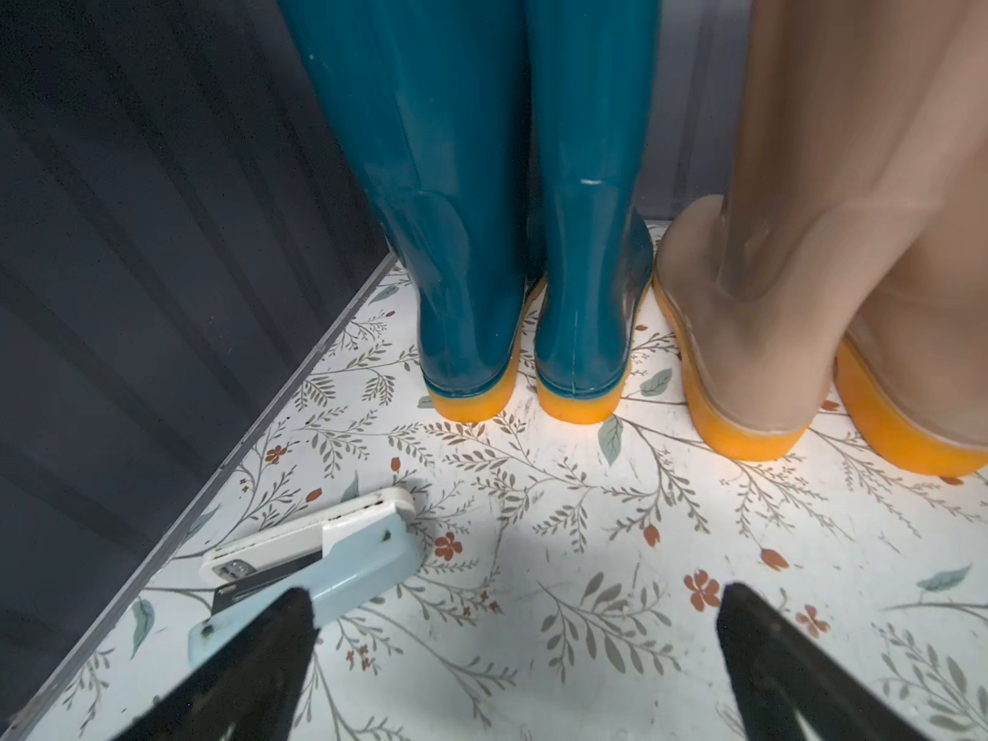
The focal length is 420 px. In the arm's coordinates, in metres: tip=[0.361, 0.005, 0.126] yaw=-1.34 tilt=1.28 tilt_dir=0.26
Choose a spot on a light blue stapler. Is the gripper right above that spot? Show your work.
Light blue stapler: at (317, 557)
Spot straight below the gripper: (537, 707)
Gap right in the picture ~ -0.101 m
Gap up in the picture ~ 0.051 m
Picture right, in the arm's axes = (cos(yaw), sin(yaw)) = (cos(-1.34), sin(-1.34)) = (0.229, -0.973)
Picture up, in the arm's axes = (-sin(yaw), cos(yaw)) = (0.973, 0.229)
Move = gap right * picture right + gap up * picture up = -0.101 * (0.229, -0.973) + 0.051 * (0.973, 0.229) = (0.026, 0.110) m
Target = tip + move = (0.361, 0.005) + (0.026, 0.110) = (0.387, 0.115) m
Length of the move = sqrt(0.026**2 + 0.110**2) = 0.113 m
Lined up (within 0.02 m)? 0.113 >= 0.02, so no
